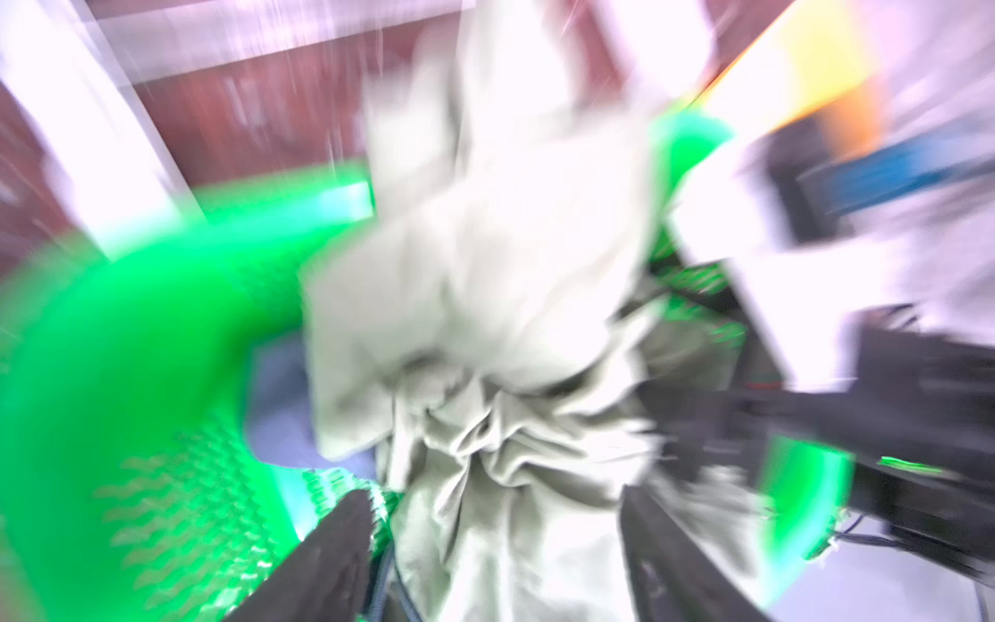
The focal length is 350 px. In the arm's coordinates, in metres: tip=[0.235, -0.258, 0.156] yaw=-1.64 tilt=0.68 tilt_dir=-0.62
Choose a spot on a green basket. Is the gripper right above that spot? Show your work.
Green basket: at (153, 523)
Spot straight below the gripper: (432, 437)
Gap right in the image ≈ -0.102 m
Gap up in the image ≈ -0.019 m
Image right, in the arm's axes = (cos(yaw), sin(yaw)) = (cos(-1.64), sin(-1.64)) = (-0.069, -0.998)
Image up, in the arm's axes = (-sin(yaw), cos(yaw)) = (0.998, -0.069)
Move = gap right · image right + gap up · image up = -0.102 · (-0.069, -0.998) + (-0.019) · (0.998, -0.069) = (-0.012, 0.103) m
New position = tip + move = (0.235, -0.258) + (-0.012, 0.103) = (0.223, -0.155) m
Distance to move = √((-0.012)² + 0.103²) = 0.104 m
Lined up (within 0.02 m)? 0.104 ≥ 0.02, so no
